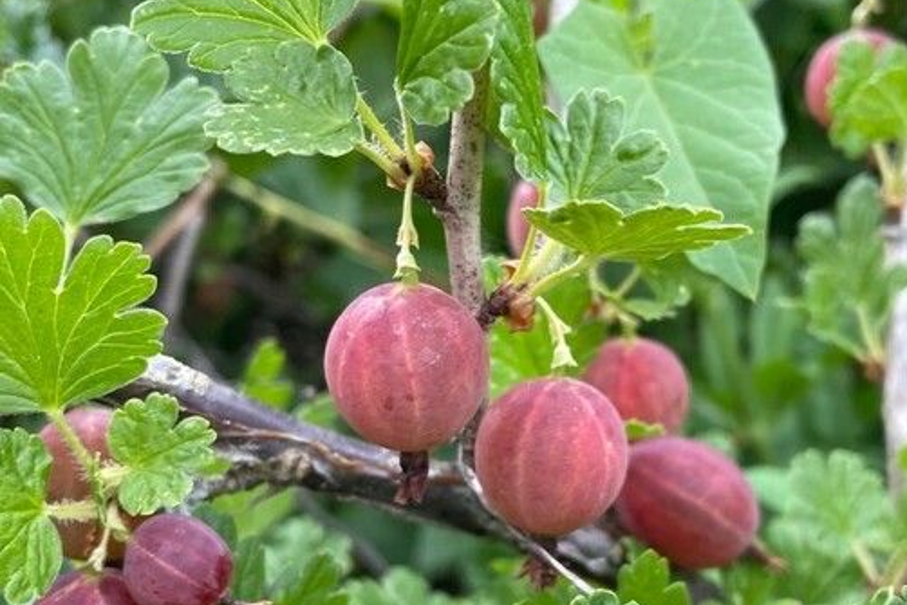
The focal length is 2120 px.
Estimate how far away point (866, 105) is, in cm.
30.9
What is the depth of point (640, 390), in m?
0.291
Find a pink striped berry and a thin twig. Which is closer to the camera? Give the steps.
Pink striped berry: pixel (407, 365), depth ≈ 22.6 cm
Thin twig: pixel (342, 465), depth ≈ 25.6 cm
Depths: 22.6 < 25.6
Closer: pink striped berry
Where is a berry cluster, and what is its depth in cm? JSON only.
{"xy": [541, 427], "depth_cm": 23.9}
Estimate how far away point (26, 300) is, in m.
0.229
